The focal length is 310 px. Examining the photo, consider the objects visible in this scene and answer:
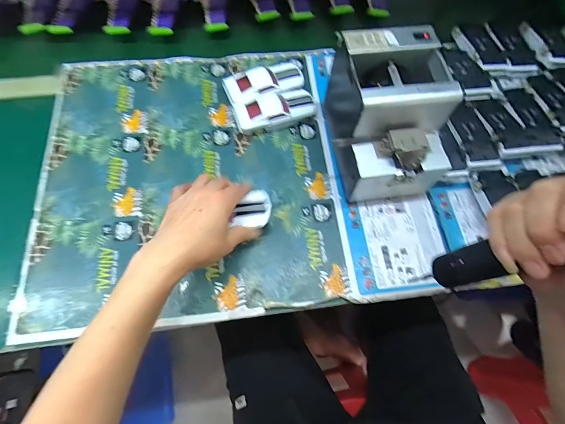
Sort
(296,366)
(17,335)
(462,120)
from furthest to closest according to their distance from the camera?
(296,366), (462,120), (17,335)

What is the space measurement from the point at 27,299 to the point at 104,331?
21.7 cm

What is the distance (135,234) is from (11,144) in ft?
0.884

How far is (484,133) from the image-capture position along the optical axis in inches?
18.94

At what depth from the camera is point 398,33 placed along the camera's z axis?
39.1 cm

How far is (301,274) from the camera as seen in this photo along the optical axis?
1.364 feet

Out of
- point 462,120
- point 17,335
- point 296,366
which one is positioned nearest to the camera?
point 17,335

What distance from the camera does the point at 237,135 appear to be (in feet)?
1.640

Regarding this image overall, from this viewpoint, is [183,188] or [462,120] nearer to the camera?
[183,188]

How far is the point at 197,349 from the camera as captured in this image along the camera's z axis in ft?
3.364

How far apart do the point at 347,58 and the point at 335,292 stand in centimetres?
29.6

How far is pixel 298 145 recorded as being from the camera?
0.497 meters

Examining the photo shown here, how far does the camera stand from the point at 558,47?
1.940 ft

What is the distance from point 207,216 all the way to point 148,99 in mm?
313

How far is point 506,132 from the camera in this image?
1.561 ft

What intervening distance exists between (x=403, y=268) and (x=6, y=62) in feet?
2.637

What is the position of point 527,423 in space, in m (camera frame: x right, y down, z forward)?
(0.735, 0.634, 0.922)

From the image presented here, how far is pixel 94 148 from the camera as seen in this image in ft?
1.579

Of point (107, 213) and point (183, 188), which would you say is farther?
point (107, 213)

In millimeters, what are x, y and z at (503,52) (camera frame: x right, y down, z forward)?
(402, -290, 559)

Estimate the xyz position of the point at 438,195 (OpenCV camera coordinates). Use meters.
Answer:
(0.238, -0.025, 0.469)

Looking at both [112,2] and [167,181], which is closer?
[167,181]

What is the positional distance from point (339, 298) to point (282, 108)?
301 millimetres
